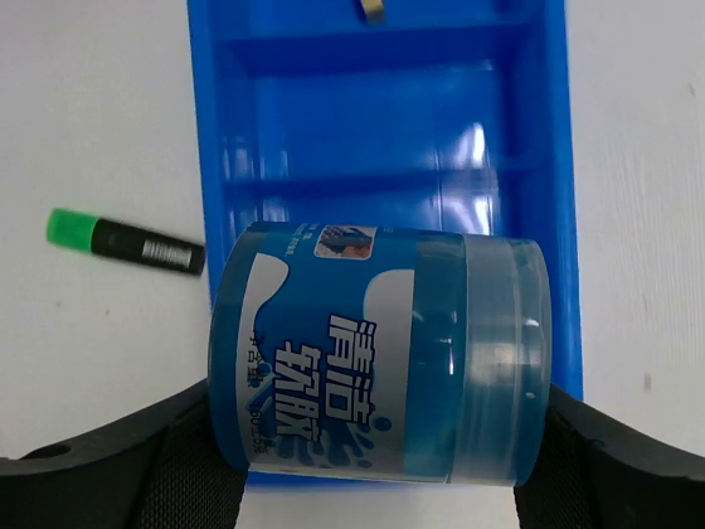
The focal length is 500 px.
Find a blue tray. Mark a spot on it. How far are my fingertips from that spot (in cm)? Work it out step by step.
Where the fingertips would meet: at (382, 364), depth ≈ 14.9 cm
Blue tray: at (426, 120), depth ≈ 33.7 cm
Ahead = object depth - fingertip depth = 33.7 - 14.9 = 18.8 cm
Right of the fingertips ≈ 2.2 cm
Down from the fingertips ≈ -14.6 cm
Straight-line distance = √(ahead² + right² + down²) = √(18.8² + 2.2² + (-14.6)²) = 23.9 cm
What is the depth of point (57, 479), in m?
0.061
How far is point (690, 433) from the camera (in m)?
0.353
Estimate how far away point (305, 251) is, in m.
0.096
